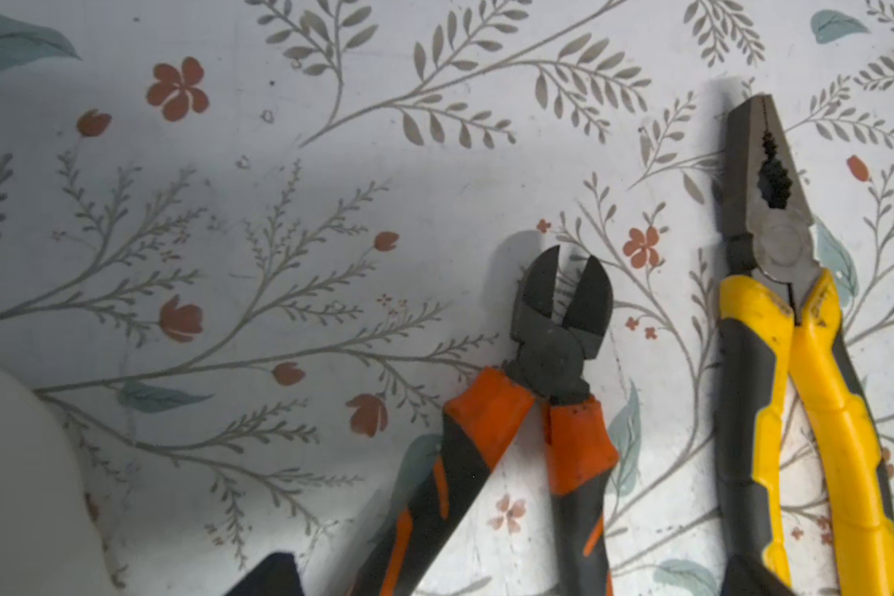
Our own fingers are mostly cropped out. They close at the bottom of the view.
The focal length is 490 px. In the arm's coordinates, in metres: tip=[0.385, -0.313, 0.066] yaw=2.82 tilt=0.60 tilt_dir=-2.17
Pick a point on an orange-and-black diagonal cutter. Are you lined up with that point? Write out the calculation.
Orange-and-black diagonal cutter: at (554, 348)
Going straight down, the gripper lands at: (476, 501)
Gap right in the picture ≈ 0.019 m
Gap up in the picture ≈ 0.042 m
Picture right, in the arm's axes = (cos(yaw), sin(yaw)) = (cos(2.82), sin(2.82)) = (-0.949, 0.316)
Picture up, in the arm's axes = (-sin(yaw), cos(yaw)) = (-0.316, -0.949)
Move = gap right × picture right + gap up × picture up = 0.019 × (-0.949, 0.316) + 0.042 × (-0.316, -0.949) = (-0.031, -0.034) m
Target = tip + move = (0.385, -0.313) + (-0.031, -0.034) = (0.354, -0.347) m
Length of the move = √((-0.031)² + (-0.034)²) = 0.046 m
Lined up (within 0.02 m)? 0.046 ≥ 0.02, so no
